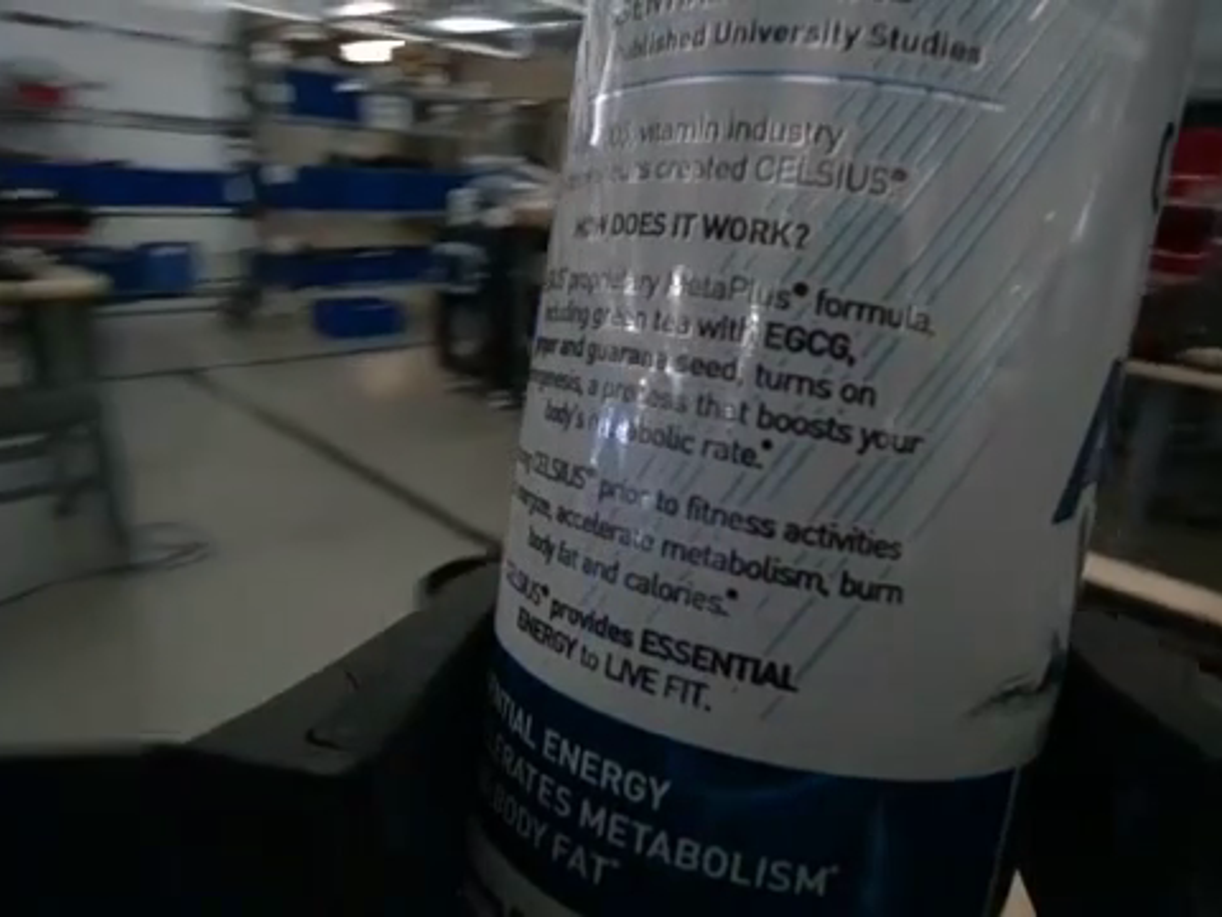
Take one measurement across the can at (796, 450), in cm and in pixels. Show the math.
True size: about 5.1 cm
Edge pixels: (525, 410), (1094, 496)
Apparent size = sqrt((1094 - 525)^2 + (496 - 410)^2) = 575 px
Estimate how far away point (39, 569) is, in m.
2.299
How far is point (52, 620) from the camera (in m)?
2.096
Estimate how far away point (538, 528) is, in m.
0.075
